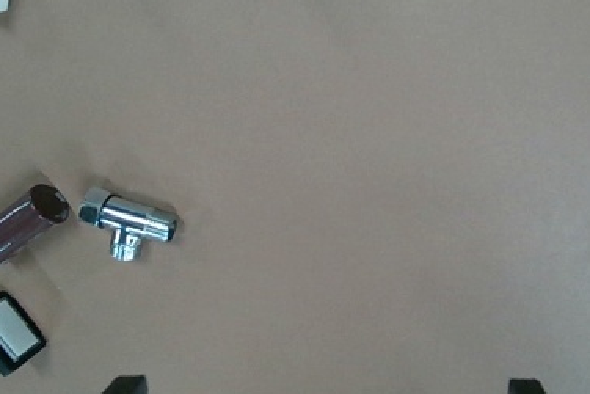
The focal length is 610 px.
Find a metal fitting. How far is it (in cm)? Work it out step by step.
Pixel: (132, 222)
Edge pixels: (78, 212), (153, 240)
Size in pixels = sqrt((153 - 78)^2 + (240 - 212)^2) = 80 px
Physical size: about 4.9 cm
Depth = focal length * physical size / size in pixels = 610 * 4.9 / 80 = 37.4 cm
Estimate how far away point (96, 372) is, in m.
0.44
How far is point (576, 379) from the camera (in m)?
0.40
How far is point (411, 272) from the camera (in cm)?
39.4
